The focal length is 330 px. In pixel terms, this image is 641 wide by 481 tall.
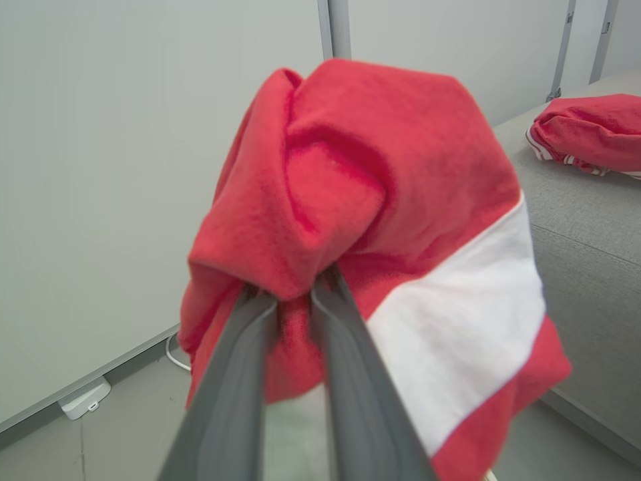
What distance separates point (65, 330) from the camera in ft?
1.897

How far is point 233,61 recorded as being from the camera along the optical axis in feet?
1.888

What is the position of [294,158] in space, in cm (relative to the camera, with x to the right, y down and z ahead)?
(-0.6, -2.0, 8.1)

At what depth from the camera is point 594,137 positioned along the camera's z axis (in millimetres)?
412

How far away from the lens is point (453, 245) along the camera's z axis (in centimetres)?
10.5

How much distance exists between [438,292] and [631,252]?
1.308ft

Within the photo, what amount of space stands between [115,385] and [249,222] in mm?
829

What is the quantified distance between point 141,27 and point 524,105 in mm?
1305

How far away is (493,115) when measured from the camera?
1140mm

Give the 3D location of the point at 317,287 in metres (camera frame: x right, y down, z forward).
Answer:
(-0.001, 0.012, 0.084)

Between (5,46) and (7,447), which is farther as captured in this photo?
(7,447)

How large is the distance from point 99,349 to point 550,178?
845mm

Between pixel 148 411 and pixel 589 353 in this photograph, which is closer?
pixel 589 353

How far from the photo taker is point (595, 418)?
424 mm

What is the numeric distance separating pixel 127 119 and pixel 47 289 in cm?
32.8

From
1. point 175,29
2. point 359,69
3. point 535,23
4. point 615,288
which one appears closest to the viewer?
point 359,69

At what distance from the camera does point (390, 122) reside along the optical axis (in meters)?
0.083

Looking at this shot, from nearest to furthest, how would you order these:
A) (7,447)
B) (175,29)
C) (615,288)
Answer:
1. (615,288)
2. (175,29)
3. (7,447)

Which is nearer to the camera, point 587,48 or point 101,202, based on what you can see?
point 101,202

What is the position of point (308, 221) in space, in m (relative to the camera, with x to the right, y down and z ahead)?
(-0.003, -0.005, 0.077)

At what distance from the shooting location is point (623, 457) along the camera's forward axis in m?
0.430

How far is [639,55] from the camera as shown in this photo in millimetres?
1009

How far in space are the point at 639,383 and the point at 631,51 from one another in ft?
3.930
